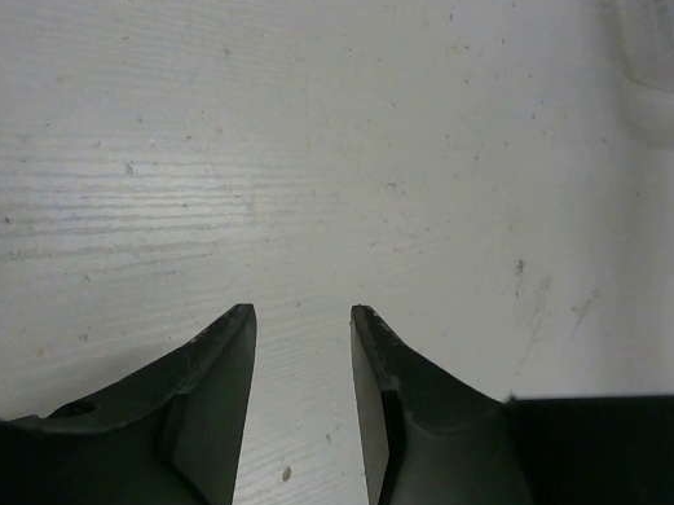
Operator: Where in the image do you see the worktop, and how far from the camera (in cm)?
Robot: (171, 136), 19 cm
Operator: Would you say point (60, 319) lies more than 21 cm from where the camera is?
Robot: no
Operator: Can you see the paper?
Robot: no
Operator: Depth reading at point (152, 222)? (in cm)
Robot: approx. 18 cm
